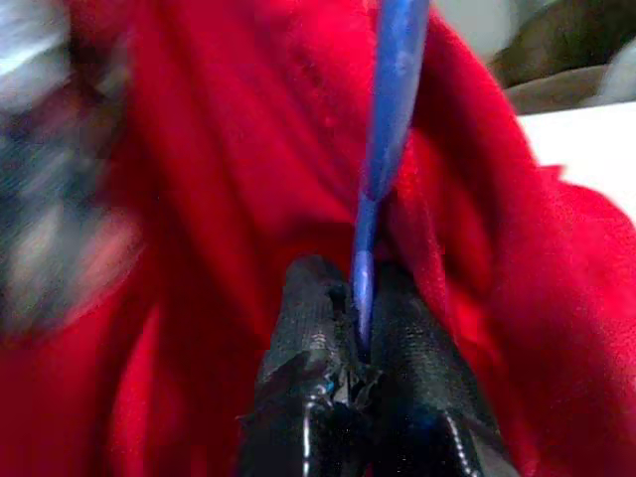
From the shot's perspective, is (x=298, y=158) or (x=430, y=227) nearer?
(x=430, y=227)

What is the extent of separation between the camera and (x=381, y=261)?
3.07 inches

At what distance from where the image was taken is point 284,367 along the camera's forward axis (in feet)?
0.200

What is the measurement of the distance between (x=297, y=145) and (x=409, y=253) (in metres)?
0.043

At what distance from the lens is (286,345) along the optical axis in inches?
2.51

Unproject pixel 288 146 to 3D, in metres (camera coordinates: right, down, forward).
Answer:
(-0.007, -0.023, 0.102)

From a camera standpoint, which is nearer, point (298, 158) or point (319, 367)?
point (319, 367)

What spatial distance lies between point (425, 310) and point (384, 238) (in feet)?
0.050

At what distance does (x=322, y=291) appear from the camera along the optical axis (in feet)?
0.238

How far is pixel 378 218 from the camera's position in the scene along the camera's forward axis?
7.4 centimetres

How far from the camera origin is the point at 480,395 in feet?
0.197

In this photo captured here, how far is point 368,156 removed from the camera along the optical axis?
2.60 inches

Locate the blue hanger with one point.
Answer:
[393,119]

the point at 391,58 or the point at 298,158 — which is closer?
the point at 391,58

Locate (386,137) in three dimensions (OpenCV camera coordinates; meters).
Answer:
(0.011, -0.016, 0.064)

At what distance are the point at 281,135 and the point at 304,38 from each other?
28mm

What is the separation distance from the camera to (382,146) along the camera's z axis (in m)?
0.064

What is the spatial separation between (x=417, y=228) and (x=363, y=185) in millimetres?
13
